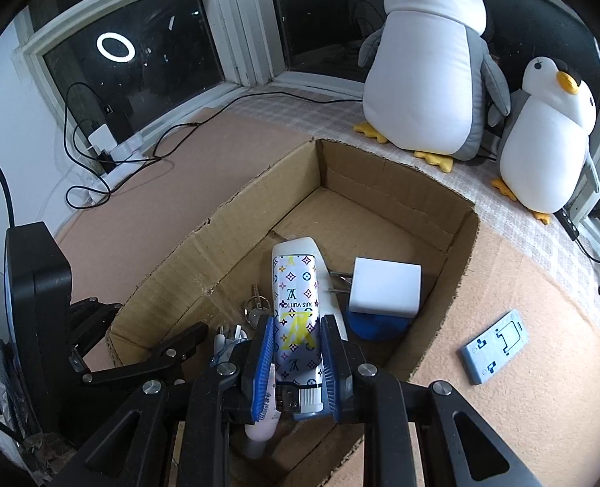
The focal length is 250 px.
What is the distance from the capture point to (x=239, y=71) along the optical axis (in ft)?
1.58

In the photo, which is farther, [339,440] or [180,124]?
[180,124]

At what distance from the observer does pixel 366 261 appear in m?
0.16

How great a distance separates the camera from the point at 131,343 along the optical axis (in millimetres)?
154

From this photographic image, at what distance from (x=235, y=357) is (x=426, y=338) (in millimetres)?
101

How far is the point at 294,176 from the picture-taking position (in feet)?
0.75

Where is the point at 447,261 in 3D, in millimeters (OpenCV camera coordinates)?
(126, 14, 185)

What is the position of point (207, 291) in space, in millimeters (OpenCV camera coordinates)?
(-82, 42, 207)

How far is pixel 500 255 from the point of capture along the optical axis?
0.639 ft

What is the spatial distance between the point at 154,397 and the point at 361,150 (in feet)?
0.72

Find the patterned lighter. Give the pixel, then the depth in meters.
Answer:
(296, 300), 0.117 meters

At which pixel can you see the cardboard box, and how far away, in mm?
[380, 167], 203 mm

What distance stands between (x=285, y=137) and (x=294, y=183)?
0.478 ft

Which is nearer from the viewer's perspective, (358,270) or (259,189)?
(358,270)

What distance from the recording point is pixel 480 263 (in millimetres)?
194

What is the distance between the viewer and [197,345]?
180 mm

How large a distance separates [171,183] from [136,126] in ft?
0.86

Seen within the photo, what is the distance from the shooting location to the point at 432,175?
0.885 ft

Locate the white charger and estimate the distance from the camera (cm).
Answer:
(385, 288), 15.0 cm

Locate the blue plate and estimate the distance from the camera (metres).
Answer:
[496,350], 0.142 metres

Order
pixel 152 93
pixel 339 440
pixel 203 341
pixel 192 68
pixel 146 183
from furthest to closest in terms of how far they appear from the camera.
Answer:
1. pixel 192 68
2. pixel 152 93
3. pixel 146 183
4. pixel 203 341
5. pixel 339 440
